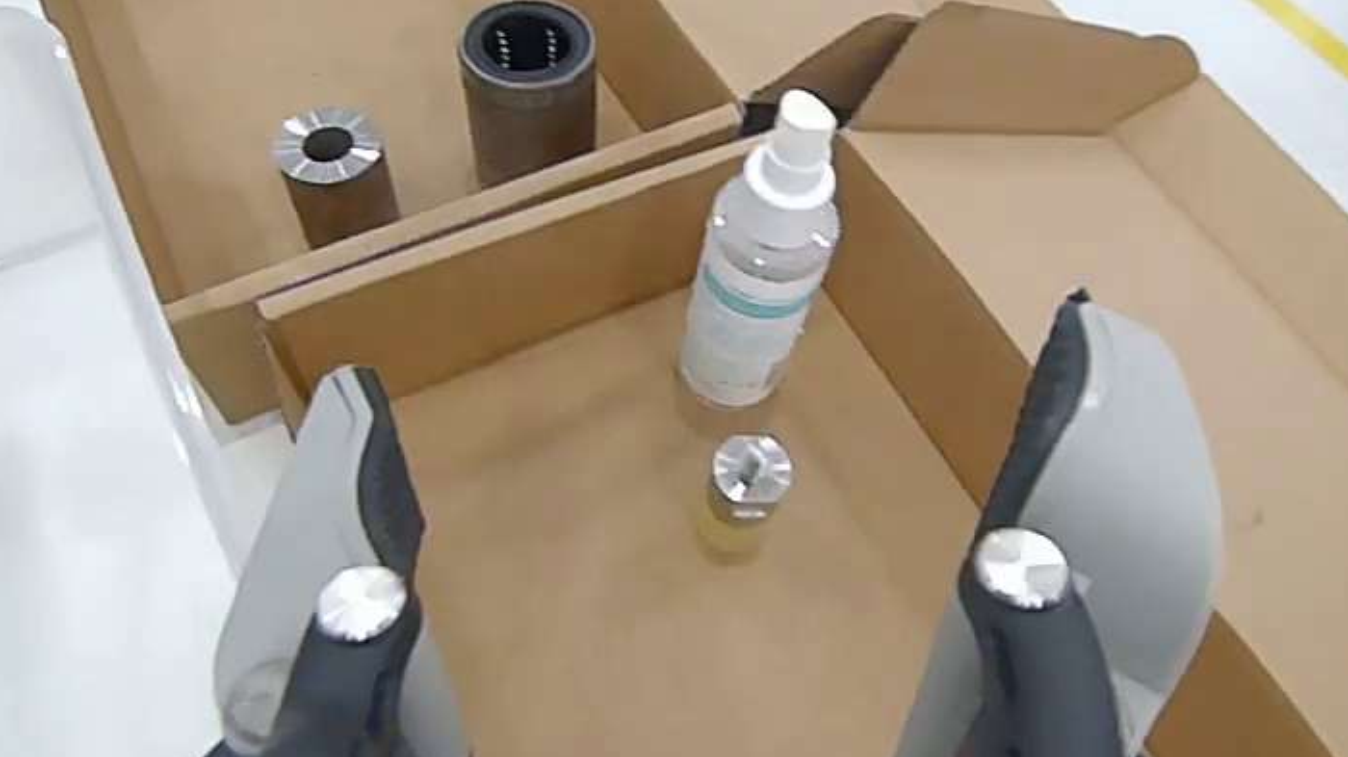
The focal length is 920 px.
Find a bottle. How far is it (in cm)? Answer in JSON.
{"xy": [763, 264], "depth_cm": 27.7}
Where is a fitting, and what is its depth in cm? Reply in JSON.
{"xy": [746, 494], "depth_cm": 29.0}
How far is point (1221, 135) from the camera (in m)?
0.46
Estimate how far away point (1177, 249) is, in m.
0.42
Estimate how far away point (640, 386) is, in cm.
35.6
